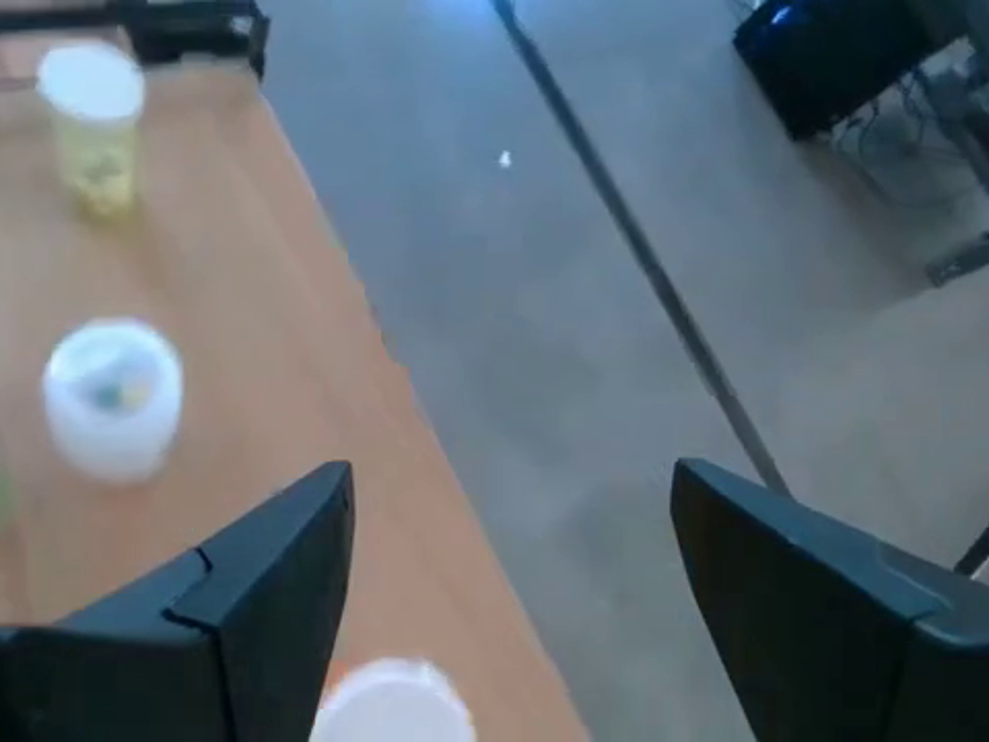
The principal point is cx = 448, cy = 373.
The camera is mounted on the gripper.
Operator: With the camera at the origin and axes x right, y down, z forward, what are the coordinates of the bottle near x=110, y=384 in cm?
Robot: (-9.4, 0.4, 17.9)
